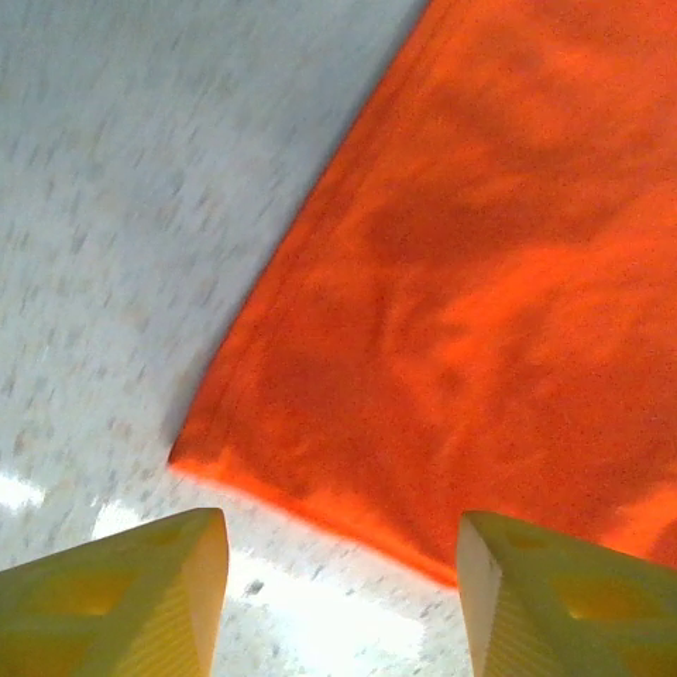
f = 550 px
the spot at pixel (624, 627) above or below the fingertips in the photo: Below.
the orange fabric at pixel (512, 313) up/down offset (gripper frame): Down: 22 millimeters.
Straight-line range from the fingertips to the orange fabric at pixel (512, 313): 160 millimeters.
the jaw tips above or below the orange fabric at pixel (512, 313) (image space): Below.
